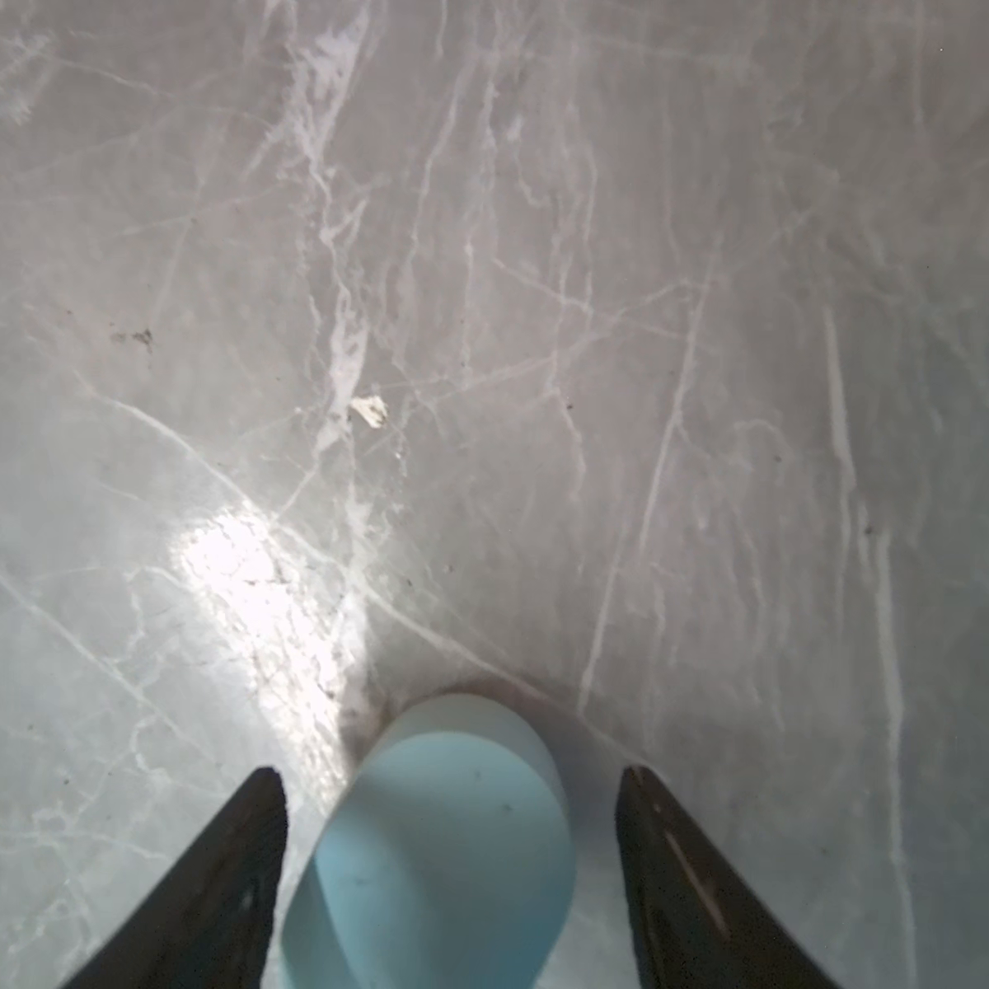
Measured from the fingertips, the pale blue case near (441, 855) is 8mm away.
